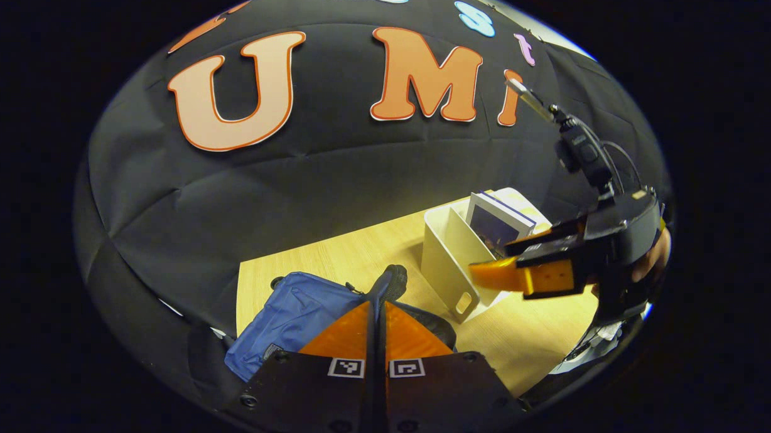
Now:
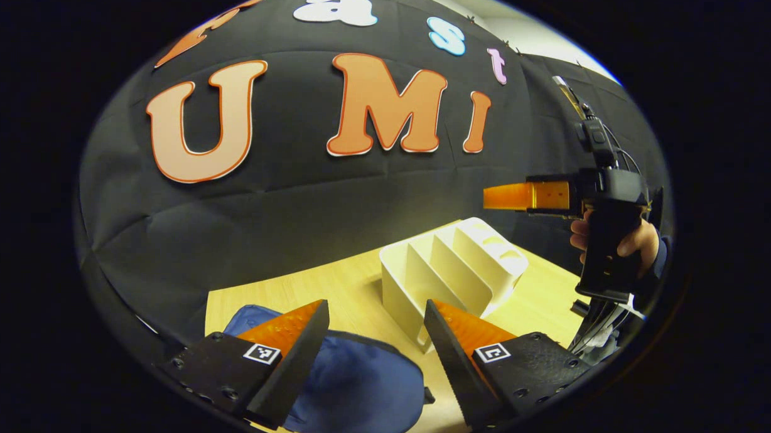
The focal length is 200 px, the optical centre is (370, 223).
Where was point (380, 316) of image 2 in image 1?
[418, 282]
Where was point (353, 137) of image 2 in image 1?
[396, 103]
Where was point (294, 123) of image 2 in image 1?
[336, 88]
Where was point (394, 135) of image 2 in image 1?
[435, 104]
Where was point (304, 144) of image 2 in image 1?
[347, 109]
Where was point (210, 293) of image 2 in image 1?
[242, 264]
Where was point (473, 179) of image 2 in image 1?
[506, 151]
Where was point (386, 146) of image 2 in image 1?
[427, 113]
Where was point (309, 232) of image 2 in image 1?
[348, 197]
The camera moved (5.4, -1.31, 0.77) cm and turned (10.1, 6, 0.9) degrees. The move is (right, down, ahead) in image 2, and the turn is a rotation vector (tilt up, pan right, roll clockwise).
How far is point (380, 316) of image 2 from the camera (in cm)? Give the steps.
Match in image 1: (418, 282)
Lens distortion: too large to triangulate
Depth by eye ≈ 47.3 cm
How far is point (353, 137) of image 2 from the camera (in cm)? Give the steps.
Match in image 1: (396, 103)
Lens distortion: too large to triangulate
Depth by eye ≈ 44.6 cm
